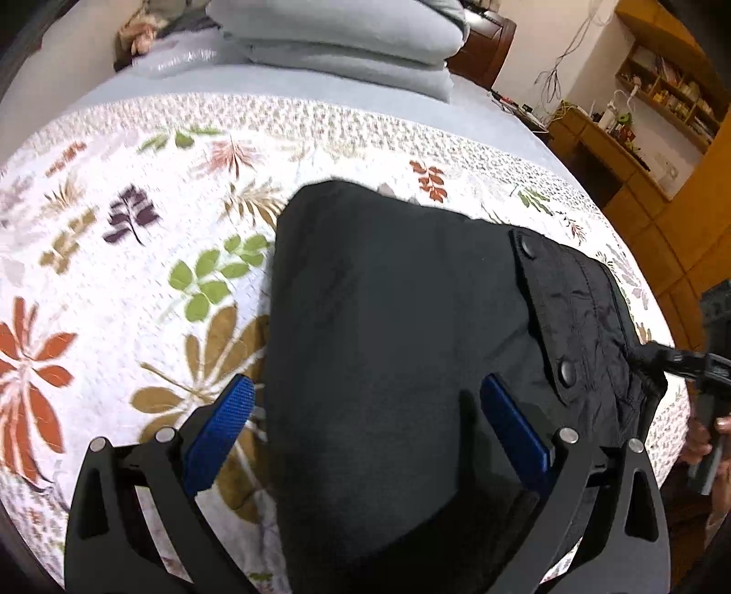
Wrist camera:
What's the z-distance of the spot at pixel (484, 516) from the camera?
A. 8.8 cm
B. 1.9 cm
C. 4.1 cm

A. 8.8 cm

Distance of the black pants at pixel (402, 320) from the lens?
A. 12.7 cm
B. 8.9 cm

A. 12.7 cm

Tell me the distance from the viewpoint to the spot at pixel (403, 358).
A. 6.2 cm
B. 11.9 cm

B. 11.9 cm

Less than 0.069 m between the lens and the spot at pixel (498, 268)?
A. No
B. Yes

A. No

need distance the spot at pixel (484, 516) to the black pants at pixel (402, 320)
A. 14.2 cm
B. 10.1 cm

B. 10.1 cm

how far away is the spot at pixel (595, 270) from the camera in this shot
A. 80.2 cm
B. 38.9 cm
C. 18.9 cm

C. 18.9 cm

